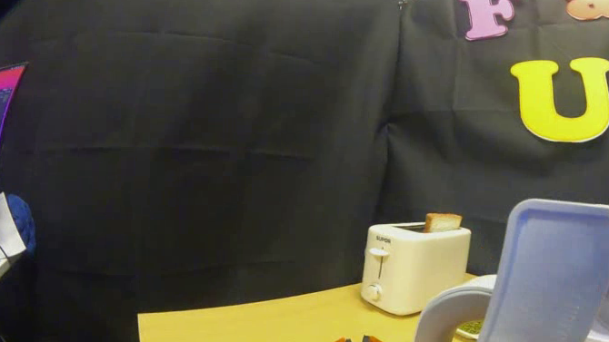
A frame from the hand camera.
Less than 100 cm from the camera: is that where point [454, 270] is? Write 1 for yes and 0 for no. 1
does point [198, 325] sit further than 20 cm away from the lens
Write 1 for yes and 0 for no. 1
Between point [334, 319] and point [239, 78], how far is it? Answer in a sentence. The distance of point [239, 78] from point [334, 319] is about 76 cm.
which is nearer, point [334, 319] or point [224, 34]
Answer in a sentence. Of point [334, 319] and point [224, 34], nearest the camera position is point [334, 319].
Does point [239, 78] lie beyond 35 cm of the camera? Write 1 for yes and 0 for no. 1
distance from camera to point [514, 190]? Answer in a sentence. The image puts point [514, 190] at a depth of 64 cm.
